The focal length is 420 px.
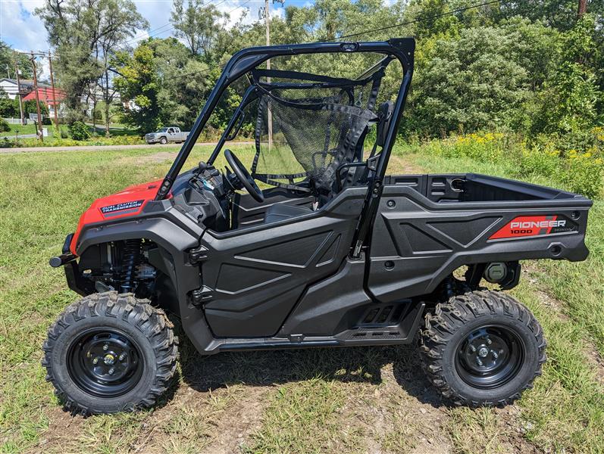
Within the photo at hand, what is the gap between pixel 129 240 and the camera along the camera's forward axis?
268cm

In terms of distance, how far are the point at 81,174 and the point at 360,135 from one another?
10.5 metres

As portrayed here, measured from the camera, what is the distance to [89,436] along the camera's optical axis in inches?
94.8

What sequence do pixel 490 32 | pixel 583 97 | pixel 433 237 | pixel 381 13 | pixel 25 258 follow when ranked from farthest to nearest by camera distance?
pixel 381 13 > pixel 490 32 > pixel 583 97 > pixel 25 258 > pixel 433 237

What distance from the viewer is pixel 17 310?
383 centimetres

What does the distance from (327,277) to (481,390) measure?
1201 millimetres

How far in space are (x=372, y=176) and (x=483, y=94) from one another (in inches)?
790

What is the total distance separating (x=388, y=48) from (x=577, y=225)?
1509 mm

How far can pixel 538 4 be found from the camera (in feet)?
103

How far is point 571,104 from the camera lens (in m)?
12.1

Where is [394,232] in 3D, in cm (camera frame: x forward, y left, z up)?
(242, -53, -3)

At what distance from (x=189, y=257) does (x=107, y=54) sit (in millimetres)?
47129

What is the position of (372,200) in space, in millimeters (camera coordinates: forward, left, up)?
(2350, -391, 145)

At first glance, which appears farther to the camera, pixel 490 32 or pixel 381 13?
pixel 381 13

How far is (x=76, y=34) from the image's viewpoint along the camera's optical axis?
40.6 meters

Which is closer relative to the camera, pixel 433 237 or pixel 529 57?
pixel 433 237

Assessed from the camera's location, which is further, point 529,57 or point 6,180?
point 529,57

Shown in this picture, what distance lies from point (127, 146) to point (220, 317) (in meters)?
30.8

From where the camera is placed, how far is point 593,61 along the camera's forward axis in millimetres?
18953

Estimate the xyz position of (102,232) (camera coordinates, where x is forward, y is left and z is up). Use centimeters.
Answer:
(248, 117, -3)

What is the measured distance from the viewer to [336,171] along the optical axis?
9.21 ft

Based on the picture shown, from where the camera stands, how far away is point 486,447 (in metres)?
2.30

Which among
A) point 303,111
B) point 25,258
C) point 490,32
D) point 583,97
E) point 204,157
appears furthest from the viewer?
point 490,32
